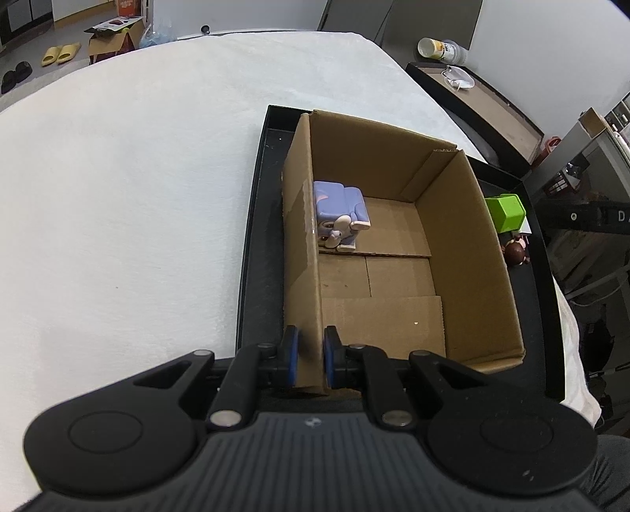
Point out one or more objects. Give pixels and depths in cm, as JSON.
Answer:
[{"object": "green block", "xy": [506, 213], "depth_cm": 31.4}, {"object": "black tray", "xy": [252, 221], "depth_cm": 24.9}, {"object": "open cardboard box", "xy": [465, 252], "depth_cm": 23.3}]

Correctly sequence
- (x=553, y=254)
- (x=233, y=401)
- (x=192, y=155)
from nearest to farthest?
(x=233, y=401) → (x=192, y=155) → (x=553, y=254)

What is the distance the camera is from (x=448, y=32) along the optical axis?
0.623 metres

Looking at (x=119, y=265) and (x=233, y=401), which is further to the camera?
(x=119, y=265)

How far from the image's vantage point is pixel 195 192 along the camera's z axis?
26.8 cm

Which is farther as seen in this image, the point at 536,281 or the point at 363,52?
the point at 363,52

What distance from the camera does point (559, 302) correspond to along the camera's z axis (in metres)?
0.348

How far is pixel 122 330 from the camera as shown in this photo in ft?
0.653

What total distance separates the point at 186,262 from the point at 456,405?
23.1cm

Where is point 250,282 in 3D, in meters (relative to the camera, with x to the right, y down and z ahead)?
(-0.051, 0.014, 0.243)

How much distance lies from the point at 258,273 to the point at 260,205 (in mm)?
71

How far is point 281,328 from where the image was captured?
233 mm

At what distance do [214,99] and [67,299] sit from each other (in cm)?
29.9

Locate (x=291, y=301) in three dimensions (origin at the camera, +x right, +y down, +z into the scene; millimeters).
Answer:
(-12, 22, 179)

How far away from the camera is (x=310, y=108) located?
36.6 cm

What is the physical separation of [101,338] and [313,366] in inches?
7.15

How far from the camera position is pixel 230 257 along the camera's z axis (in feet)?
0.820

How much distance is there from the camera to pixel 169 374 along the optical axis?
0.262ft
